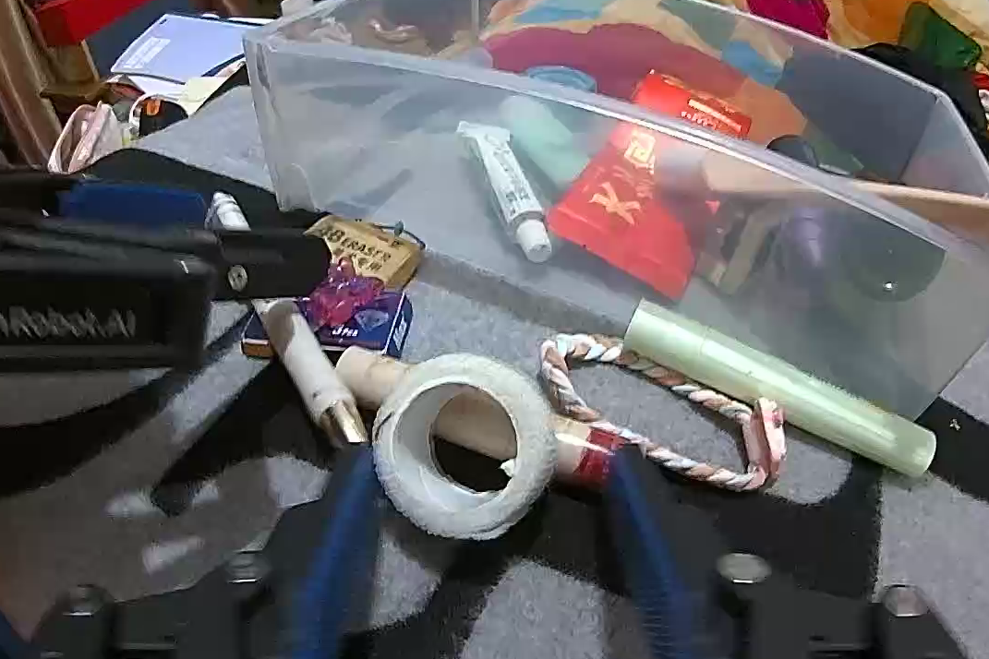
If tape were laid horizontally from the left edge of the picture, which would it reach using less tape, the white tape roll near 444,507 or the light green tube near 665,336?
The white tape roll

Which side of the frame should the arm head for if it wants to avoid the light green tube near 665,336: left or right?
Left

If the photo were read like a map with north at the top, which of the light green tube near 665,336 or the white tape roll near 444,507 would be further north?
The light green tube

